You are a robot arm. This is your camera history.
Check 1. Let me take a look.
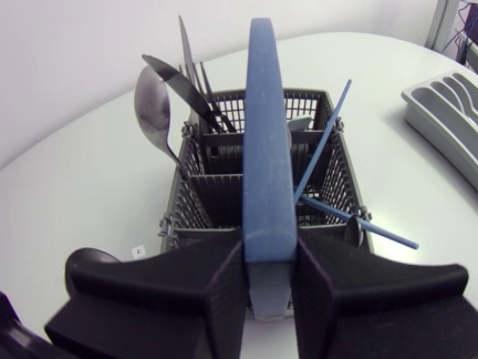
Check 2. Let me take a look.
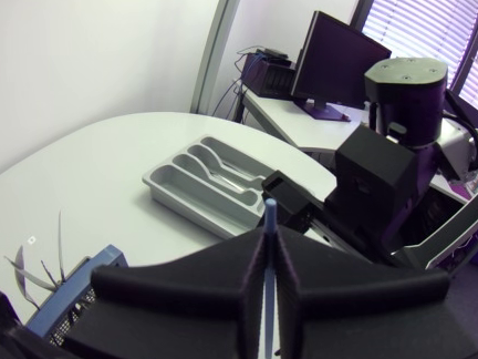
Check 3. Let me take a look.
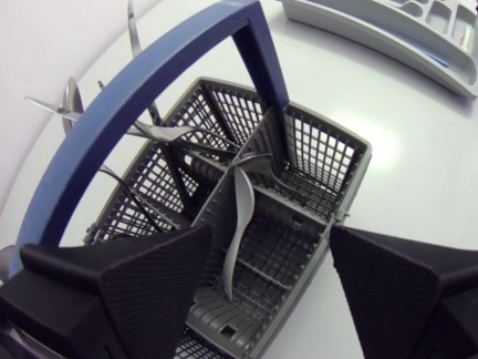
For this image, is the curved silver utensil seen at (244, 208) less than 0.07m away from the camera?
No.
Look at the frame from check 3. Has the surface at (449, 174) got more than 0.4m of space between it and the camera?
No.
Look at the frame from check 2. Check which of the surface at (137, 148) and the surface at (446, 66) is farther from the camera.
The surface at (137, 148) sits farther back.
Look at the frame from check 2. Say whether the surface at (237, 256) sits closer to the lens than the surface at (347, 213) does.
Yes.
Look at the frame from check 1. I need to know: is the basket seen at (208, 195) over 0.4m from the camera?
No.
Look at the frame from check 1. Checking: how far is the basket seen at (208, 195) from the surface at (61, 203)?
~0.296m
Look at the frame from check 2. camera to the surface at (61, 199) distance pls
0.464m.
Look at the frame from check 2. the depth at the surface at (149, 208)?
The surface at (149, 208) sits about 0.529m away.
